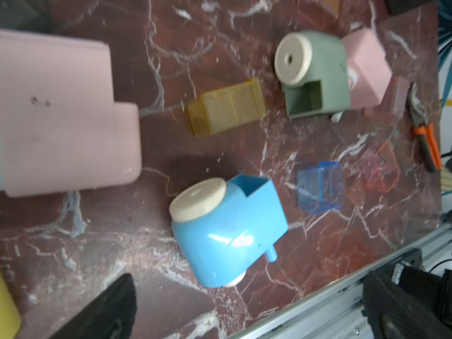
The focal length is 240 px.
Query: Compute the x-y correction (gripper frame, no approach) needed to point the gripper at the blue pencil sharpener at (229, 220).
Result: In the end effector's frame, pointing the fingers straight at the blue pencil sharpener at (229, 220) calls for a shift of 0.016 m left and 0.037 m down.
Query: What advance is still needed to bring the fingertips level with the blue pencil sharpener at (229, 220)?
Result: Projected onto the approach axis, the distance from the fingertips to the blue pencil sharpener at (229, 220) comes to 0.073 m.
